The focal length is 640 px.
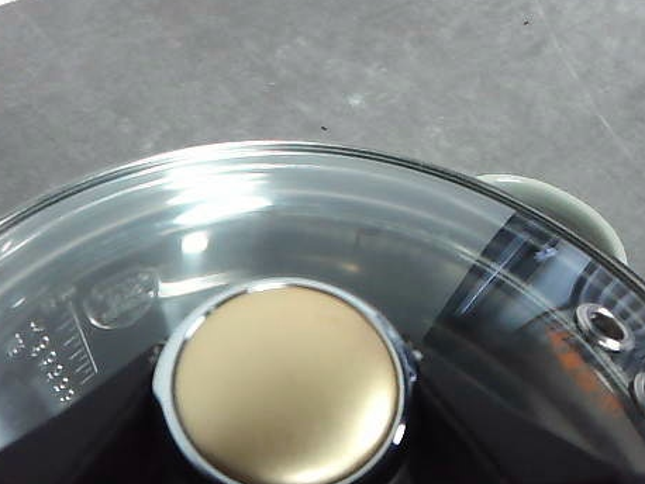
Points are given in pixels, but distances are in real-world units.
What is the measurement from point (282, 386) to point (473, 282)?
0.101 meters

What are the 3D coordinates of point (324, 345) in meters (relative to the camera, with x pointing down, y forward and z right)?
(0.017, 0.106, 0.000)

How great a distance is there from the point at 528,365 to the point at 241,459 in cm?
10.5

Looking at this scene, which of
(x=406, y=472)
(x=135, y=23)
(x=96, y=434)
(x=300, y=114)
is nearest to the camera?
(x=96, y=434)

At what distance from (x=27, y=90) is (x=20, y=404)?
36.3 centimetres

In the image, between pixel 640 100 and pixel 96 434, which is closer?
pixel 96 434

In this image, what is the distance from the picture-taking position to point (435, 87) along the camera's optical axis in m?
0.483

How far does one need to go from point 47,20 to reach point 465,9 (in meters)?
0.354

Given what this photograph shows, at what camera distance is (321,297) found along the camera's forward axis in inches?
4.43

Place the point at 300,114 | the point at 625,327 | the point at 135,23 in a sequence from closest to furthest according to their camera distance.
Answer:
the point at 625,327 < the point at 300,114 < the point at 135,23

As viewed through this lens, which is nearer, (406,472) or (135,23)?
(406,472)

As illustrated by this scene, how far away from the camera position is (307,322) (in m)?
0.109

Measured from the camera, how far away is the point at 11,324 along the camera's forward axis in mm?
170

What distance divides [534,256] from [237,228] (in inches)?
3.45

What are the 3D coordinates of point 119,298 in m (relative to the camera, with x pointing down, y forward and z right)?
(0.016, 0.181, -0.059)

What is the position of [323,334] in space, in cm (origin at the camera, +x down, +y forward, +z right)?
(1.6, 10.8, 0.0)

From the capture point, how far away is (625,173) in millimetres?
431

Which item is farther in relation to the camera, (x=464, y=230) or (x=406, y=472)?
(x=464, y=230)

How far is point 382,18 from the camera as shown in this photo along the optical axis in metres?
0.541

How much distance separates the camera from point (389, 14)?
1.787 feet

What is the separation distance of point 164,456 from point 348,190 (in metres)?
0.117

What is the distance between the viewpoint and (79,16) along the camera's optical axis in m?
0.528

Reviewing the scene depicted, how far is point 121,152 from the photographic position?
1.386ft
